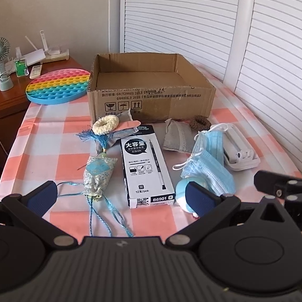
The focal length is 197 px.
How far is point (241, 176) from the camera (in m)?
0.289
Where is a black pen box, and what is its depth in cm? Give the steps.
Location: (146, 168)
Edges: (123, 169), (165, 163)
Size in pixels = sqrt((165 - 123)**2 + (169 - 163)**2) = 42 px
Actual size ~ 6.4 cm
Depth = focal length * actual size / size in pixels = 197 * 6.4 / 42 = 30.0 cm
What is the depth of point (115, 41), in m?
1.098
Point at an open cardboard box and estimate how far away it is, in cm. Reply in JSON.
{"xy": [151, 99], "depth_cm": 36.3}
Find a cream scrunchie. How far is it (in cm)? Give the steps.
Location: (105, 124)
Edges: (92, 129), (119, 119)
Size in pixels = sqrt((119 - 92)**2 + (129 - 119)**2) = 29 px
Actual size ~ 4.8 cm
Depth = focal length * actual size / size in pixels = 197 * 4.8 / 29 = 32.6 cm
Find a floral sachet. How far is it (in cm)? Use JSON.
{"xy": [98, 174], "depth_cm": 27.3}
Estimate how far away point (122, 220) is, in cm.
24.3
